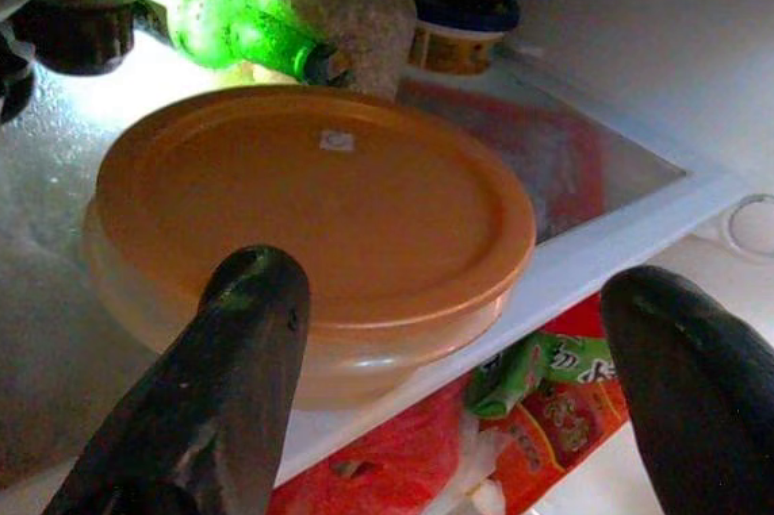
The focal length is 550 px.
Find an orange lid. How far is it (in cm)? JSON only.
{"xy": [405, 221], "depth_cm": 19.7}
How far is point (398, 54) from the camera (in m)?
0.37
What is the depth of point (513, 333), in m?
0.23
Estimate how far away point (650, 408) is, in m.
0.09
